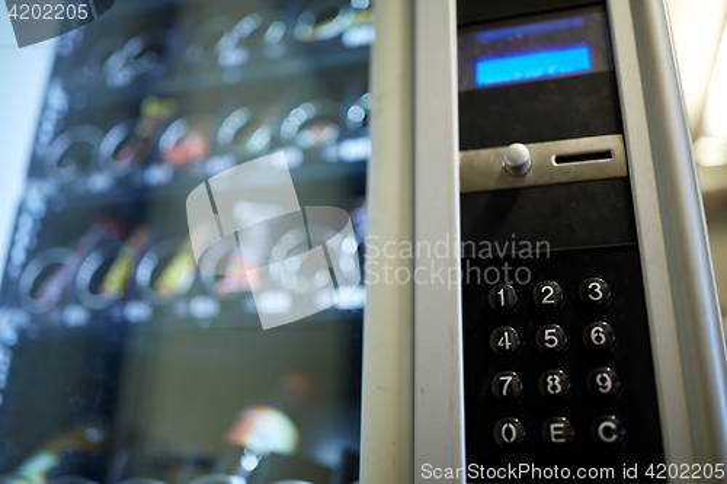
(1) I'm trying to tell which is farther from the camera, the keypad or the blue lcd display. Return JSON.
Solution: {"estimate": "blue lcd display"}
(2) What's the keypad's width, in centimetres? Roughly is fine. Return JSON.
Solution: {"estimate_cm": 7}
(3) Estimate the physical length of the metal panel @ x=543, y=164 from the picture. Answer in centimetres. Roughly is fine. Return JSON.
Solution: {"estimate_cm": 10}
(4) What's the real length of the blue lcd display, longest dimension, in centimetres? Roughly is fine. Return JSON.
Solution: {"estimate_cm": 7}
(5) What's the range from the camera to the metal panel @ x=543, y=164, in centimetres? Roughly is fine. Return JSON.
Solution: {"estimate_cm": 43}
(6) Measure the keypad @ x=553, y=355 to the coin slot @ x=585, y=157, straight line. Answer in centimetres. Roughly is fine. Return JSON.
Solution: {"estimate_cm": 12}
